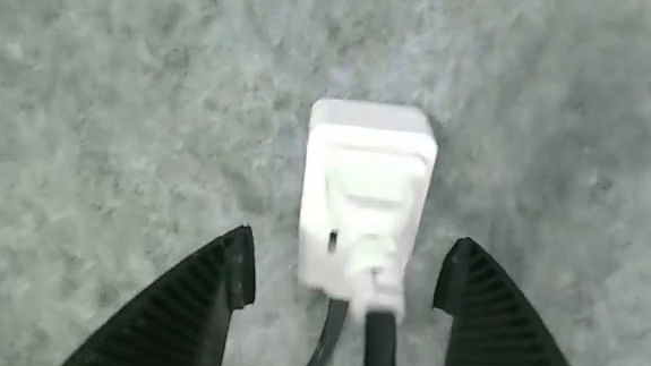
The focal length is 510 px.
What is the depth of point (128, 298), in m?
0.167
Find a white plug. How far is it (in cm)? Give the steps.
Position in the image: (370, 151)
Edge pixels: (301, 202), (420, 217)
Size in the image = √((420 - 301)² + (217 - 202)²) = 120 px
Real size ≈ 2.9 cm
Depth = focal length × real size / size in the image = 510 × 2.9 / 120 = 12.3 cm
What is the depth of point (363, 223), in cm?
11.9
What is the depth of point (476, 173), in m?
0.139
